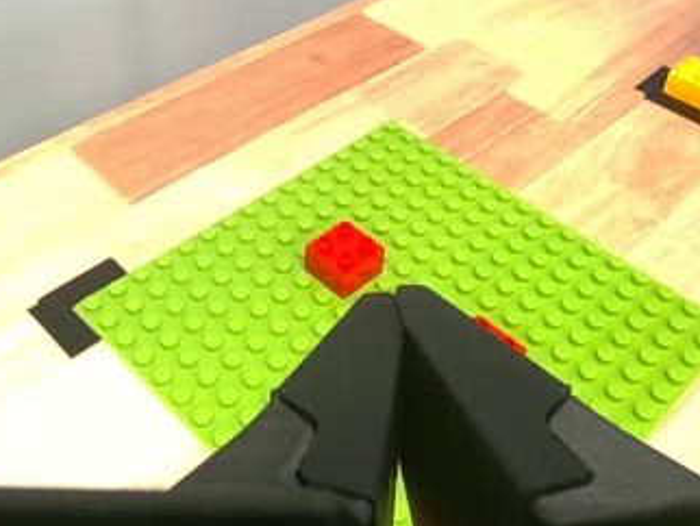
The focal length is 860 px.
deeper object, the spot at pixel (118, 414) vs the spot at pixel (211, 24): The spot at pixel (211, 24)
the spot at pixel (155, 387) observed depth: 42.4 centimetres
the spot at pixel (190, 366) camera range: 43.3 centimetres
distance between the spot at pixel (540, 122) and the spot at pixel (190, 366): 31.4 centimetres
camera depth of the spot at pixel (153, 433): 40.8 centimetres
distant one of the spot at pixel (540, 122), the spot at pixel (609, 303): The spot at pixel (540, 122)
